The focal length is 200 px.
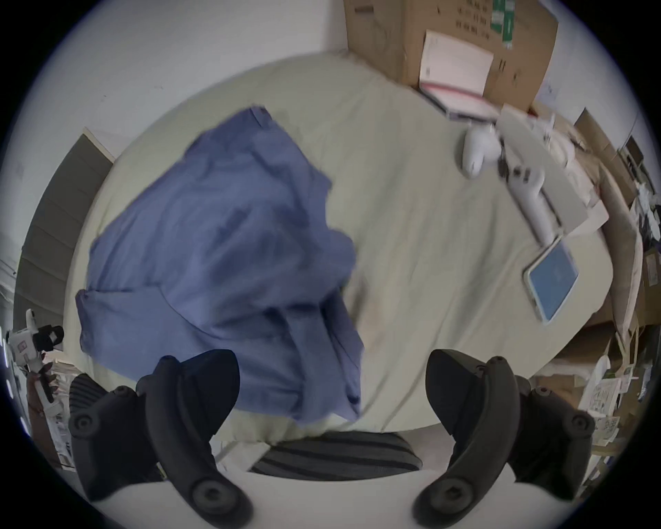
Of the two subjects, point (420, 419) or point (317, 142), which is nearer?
point (420, 419)

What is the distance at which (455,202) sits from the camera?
0.20 meters

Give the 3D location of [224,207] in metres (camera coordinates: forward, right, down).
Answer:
(0.216, -0.132, -0.071)

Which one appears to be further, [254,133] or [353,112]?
[353,112]

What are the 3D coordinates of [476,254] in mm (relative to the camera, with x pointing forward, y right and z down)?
(179, 163, -11)

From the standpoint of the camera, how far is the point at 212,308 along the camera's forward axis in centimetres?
17.3

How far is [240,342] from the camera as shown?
0.551 feet

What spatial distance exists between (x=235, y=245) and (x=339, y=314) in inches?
5.03

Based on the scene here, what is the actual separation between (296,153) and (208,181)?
5.45 inches

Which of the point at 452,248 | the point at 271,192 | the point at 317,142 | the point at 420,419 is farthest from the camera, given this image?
the point at 317,142

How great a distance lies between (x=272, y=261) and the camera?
187mm

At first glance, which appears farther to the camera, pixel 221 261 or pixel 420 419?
pixel 221 261

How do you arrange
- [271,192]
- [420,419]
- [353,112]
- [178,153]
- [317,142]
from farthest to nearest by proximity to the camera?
[178,153] > [353,112] > [317,142] > [271,192] > [420,419]

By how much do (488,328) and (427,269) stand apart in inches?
3.69

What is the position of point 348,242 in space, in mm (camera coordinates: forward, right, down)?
(194, 18, -22)

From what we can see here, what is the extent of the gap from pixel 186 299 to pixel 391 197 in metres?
0.26

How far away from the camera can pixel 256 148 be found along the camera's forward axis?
24.3 centimetres

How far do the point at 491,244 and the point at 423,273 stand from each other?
10.7cm

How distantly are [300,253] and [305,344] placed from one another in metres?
0.09

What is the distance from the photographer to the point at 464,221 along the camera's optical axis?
19.3 cm

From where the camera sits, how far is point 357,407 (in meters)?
0.14

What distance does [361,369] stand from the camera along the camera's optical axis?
0.508 feet

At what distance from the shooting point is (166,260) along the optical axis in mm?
211
